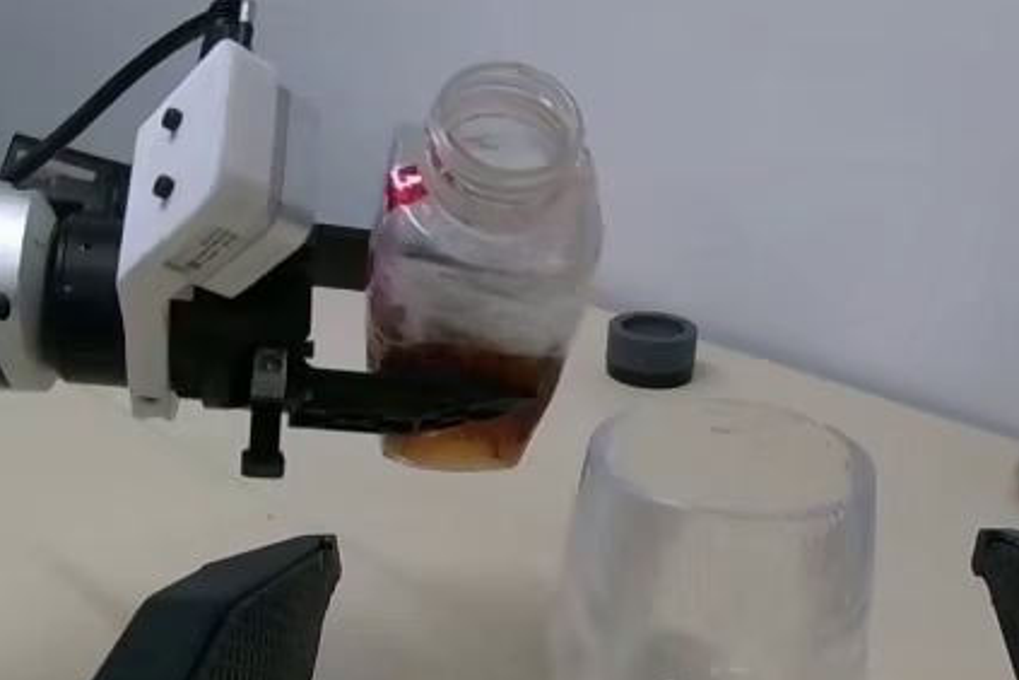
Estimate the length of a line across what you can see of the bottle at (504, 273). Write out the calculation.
Physical size ≈ 5.8 cm
Edge pixels: (372, 243), (588, 293)
Size in pixels = √((588 − 372)² + (293 − 243)²) = 222 px
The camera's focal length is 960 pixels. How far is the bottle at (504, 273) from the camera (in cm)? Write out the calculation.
Depth = focal length × physical size ÷ size in pixels = 960 × 5.8 ÷ 222 = 25.1 cm
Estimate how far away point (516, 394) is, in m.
0.283
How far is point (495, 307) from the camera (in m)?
0.250
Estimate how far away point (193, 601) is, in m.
0.077
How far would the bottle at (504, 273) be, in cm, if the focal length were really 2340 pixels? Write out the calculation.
Depth = focal length × physical size ÷ size in pixels = 2340 × 5.8 ÷ 222 = 61.1 cm
